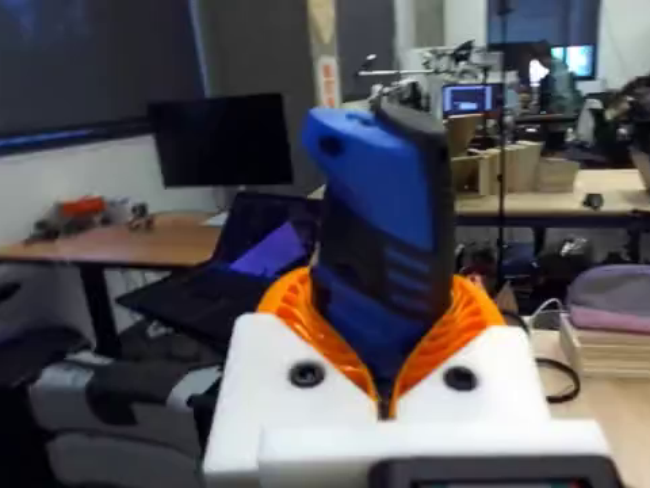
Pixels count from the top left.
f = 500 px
1. Depth estimate for pixel (88, 282), please.
[A] 46cm
[B] 471cm
[C] 218cm
[D] 100cm
[C]
2. camera to pixel (226, 115) distance pls
[A] 175cm
[B] 113cm
[A]
3. Find the distance between pixel (615, 324) and the camera.
[A] 39cm
[B] 21cm
[C] 73cm
[C]
4. the depth at pixel (169, 157)?
[A] 95cm
[B] 188cm
[C] 374cm
[B]
5. Check: pixel (475, 206) nearer than 500cm to camera?
[A] Yes
[B] No
[A]
6. From where this photo was taken, how far away is pixel (232, 275)?
[A] 109cm
[B] 77cm
[C] 156cm
[A]
